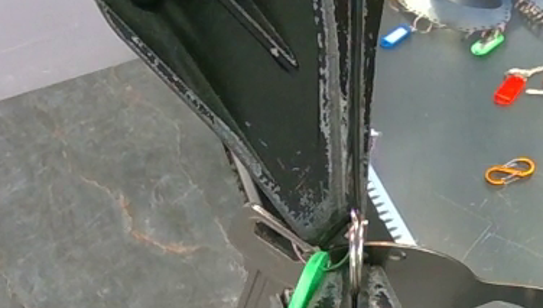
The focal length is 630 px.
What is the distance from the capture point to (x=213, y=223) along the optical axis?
62.8cm

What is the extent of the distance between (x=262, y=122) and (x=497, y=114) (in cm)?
57.3

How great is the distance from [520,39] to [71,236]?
55.5 cm

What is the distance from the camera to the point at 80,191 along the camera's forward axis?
0.696 metres

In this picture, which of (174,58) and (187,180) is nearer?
(174,58)

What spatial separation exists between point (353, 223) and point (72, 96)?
29.14 inches

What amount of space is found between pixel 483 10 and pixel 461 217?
33.6 centimetres

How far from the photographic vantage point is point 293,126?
13.5cm

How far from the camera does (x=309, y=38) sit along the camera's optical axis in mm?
132

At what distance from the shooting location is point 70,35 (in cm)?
85.8

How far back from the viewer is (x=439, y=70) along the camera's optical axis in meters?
0.726

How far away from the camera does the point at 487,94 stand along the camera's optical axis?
682 millimetres

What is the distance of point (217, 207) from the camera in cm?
64.2

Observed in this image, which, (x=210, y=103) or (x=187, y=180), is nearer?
(x=210, y=103)

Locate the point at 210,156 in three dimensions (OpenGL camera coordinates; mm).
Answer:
(-64, -4, -695)

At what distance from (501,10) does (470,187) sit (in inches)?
11.77

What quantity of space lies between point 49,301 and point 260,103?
1.703 feet

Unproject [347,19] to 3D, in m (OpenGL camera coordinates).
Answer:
(0.016, 0.028, -0.131)

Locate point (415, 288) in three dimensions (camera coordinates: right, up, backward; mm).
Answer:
(36, -33, -150)

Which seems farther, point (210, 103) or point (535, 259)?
point (535, 259)

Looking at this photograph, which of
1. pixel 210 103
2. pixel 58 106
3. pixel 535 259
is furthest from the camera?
pixel 58 106

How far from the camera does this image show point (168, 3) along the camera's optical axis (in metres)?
0.157

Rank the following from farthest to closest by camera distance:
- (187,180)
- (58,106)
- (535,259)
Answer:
1. (58,106)
2. (187,180)
3. (535,259)
